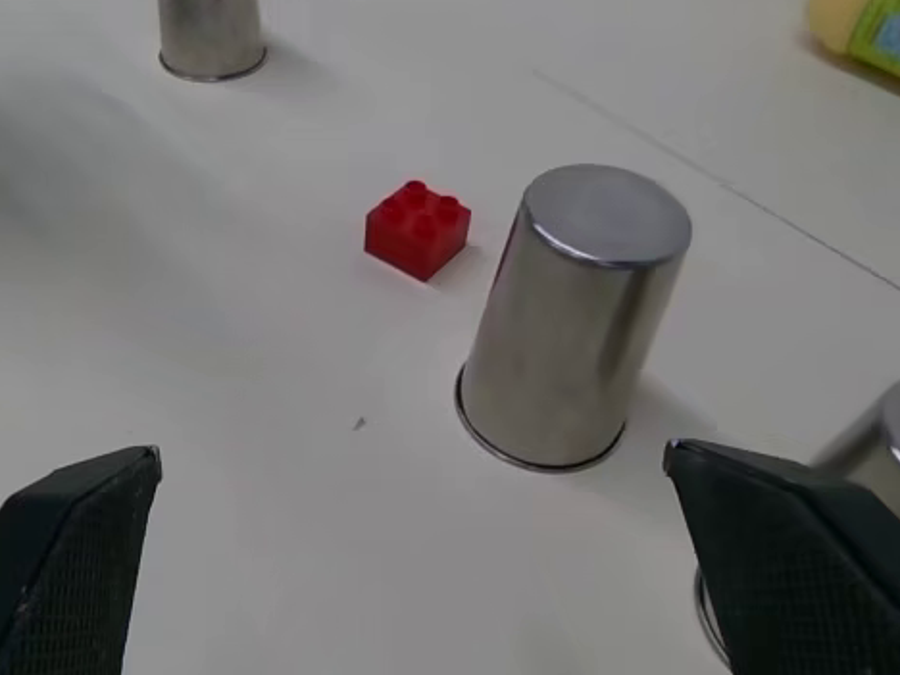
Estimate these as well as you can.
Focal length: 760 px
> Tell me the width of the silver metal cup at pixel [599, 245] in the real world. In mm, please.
Just about 47 mm.
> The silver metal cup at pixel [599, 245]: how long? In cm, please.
That's around 9.4 cm.
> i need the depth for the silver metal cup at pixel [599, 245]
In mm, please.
It's 196 mm away.
